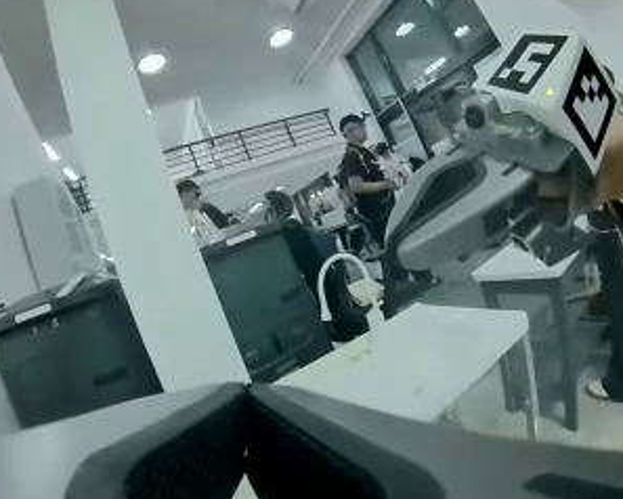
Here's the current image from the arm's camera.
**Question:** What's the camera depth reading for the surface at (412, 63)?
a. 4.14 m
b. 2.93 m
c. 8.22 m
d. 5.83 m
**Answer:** d

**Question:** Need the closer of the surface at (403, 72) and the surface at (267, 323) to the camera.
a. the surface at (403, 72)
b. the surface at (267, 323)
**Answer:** b

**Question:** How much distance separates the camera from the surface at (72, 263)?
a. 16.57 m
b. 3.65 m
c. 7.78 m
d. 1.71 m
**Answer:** d

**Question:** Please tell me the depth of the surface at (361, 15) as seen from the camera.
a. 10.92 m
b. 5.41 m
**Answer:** b

